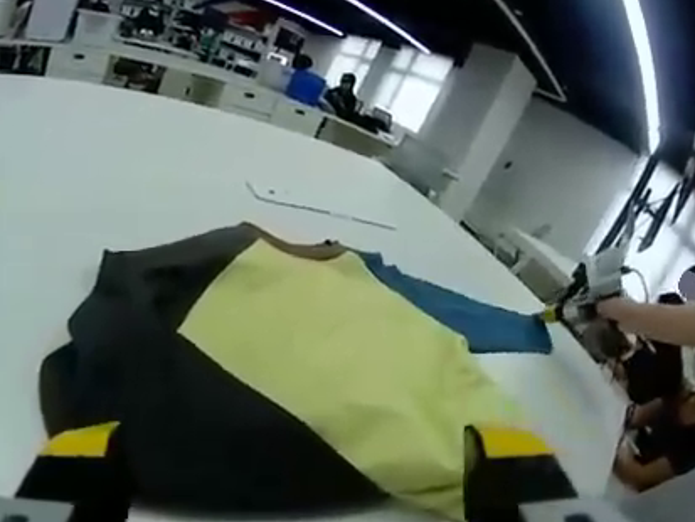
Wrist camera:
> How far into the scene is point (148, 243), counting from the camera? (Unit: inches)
Approx. 11.0 inches
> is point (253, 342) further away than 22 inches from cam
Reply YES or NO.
NO
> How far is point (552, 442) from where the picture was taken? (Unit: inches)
Approx. 13.0 inches
